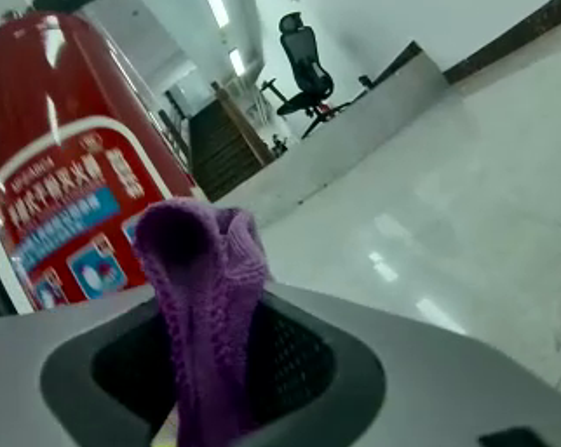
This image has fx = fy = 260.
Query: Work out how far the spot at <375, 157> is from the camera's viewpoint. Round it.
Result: 1.28 m
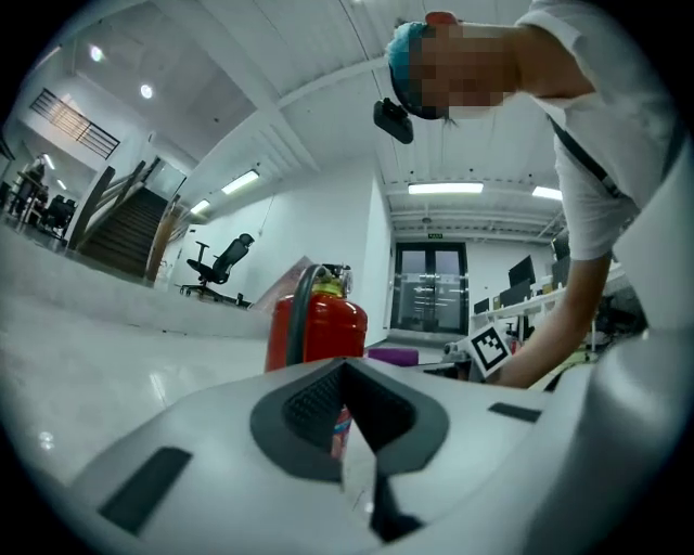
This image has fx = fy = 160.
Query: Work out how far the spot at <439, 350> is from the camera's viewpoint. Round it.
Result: 2.66 m
